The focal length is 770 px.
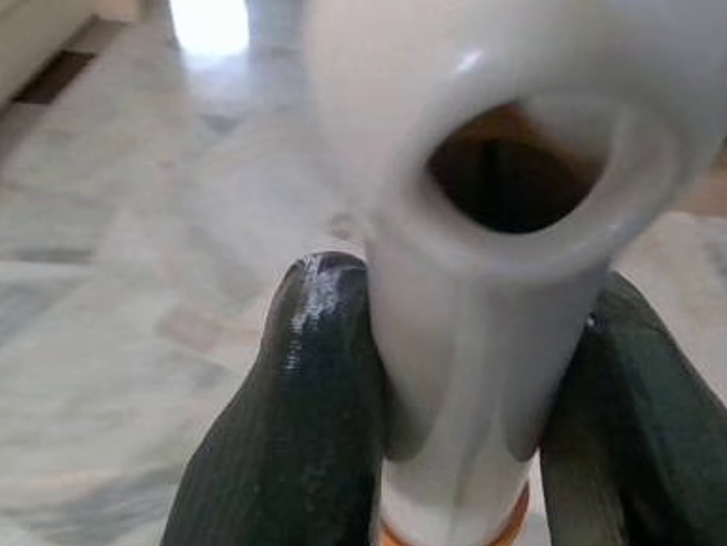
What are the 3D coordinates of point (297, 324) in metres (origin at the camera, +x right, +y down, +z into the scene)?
(-0.006, 0.005, 0.075)

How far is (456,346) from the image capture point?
7.0cm

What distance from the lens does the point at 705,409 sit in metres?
0.064

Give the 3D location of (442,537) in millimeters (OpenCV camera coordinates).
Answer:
(11, 36, 104)

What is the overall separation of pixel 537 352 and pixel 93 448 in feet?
3.213

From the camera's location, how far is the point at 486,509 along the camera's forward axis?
3.90 inches

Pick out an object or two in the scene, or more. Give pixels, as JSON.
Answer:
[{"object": "broom handle", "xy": [516, 180]}]

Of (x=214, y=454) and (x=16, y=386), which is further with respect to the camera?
(x=16, y=386)

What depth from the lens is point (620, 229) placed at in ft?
0.216

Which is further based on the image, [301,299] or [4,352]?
[4,352]

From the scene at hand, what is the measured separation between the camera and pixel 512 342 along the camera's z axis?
69 mm

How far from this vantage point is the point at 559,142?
65mm

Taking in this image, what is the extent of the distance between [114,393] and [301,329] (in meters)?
1.012

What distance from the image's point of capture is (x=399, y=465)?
0.094m

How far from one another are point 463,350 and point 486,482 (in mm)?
29

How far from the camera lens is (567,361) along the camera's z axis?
2.95 inches
